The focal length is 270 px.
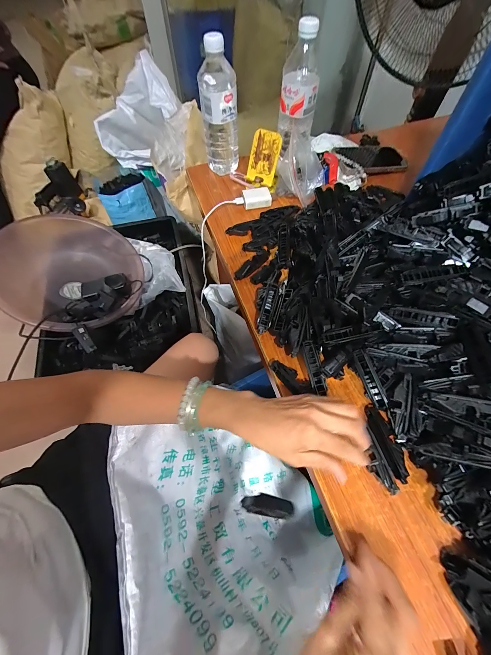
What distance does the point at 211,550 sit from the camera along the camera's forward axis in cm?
46.3

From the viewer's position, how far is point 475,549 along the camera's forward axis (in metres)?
0.260

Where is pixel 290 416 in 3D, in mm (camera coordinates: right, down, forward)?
(44, 89, 271)

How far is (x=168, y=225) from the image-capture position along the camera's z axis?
3.147 feet

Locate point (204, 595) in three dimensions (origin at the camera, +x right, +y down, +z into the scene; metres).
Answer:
(-0.059, 0.382, 0.388)

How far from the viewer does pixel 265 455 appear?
0.636 meters

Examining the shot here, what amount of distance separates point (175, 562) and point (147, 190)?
103.7 centimetres

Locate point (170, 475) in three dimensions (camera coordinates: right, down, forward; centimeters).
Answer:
(-12.2, 24.0, 44.1)

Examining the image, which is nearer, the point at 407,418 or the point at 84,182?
the point at 407,418

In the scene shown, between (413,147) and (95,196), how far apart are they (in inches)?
46.94

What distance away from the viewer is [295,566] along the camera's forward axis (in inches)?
20.59

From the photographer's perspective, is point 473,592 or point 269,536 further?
point 269,536

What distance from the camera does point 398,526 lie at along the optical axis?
0.281 meters

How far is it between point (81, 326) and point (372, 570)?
0.703 metres

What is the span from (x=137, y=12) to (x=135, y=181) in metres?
0.848

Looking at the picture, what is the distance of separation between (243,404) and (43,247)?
87.4 cm

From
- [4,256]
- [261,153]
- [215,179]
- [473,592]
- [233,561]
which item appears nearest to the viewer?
[473,592]

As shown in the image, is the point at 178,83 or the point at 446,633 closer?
the point at 446,633

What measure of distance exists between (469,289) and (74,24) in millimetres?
1952

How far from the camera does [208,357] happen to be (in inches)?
20.13

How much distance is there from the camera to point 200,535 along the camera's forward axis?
18.28 inches

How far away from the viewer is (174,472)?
446 millimetres

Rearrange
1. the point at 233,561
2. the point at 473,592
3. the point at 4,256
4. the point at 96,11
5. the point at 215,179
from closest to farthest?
the point at 473,592 → the point at 233,561 → the point at 215,179 → the point at 4,256 → the point at 96,11
